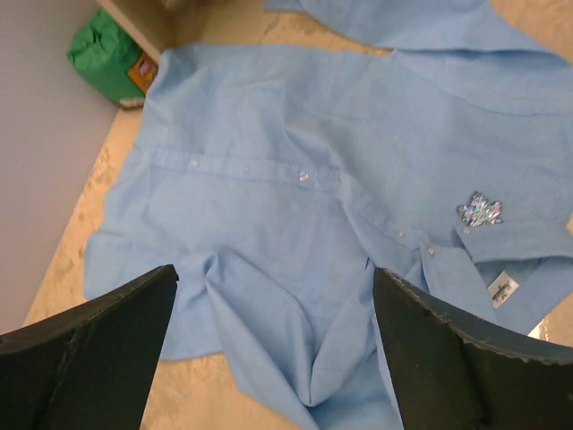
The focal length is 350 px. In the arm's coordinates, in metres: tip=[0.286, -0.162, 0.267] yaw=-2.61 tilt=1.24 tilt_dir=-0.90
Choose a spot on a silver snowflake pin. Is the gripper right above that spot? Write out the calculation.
Silver snowflake pin: pixel (478, 212)
Going straight down, the gripper lands at: (360, 314)
Error right in the picture ≈ 0.117 m
Error up in the picture ≈ 0.101 m
Picture right, in the arm's axes = (cos(yaw), sin(yaw)) = (cos(-2.61), sin(-2.61)) = (-0.862, -0.507)
Picture up, in the arm's axes = (-sin(yaw), cos(yaw)) = (0.507, -0.862)
Move = error right × picture right + error up × picture up = 0.117 × (-0.862, -0.507) + 0.101 × (0.507, -0.862) = (-0.050, -0.146) m
New position = tip + move = (0.286, -0.162) + (-0.050, -0.146) = (0.236, -0.308) m
Distance to move = √((-0.050)² + (-0.146)²) = 0.154 m
Lined up (within 0.02 m)? 0.154 ≥ 0.02, so no
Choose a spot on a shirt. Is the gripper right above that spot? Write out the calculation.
Shirt: pixel (287, 170)
Going straight down, the gripper lands at: (360, 314)
Error right in the picture ≈ -0.089 m
Error up in the picture ≈ 0.187 m
Picture right, in the arm's axes = (cos(yaw), sin(yaw)) = (cos(-2.61), sin(-2.61)) = (-0.862, -0.507)
Picture up, in the arm's axes = (-sin(yaw), cos(yaw)) = (0.507, -0.862)
Move = error right × picture right + error up × picture up = -0.089 × (-0.862, -0.507) + 0.187 × (0.507, -0.862) = (0.172, -0.116) m
New position = tip + move = (0.286, -0.162) + (0.172, -0.116) = (0.458, -0.278) m
Distance to move = √(0.172² + (-0.116)²) = 0.207 m
Lined up (within 0.02 m)? 0.207 ≥ 0.02, so no
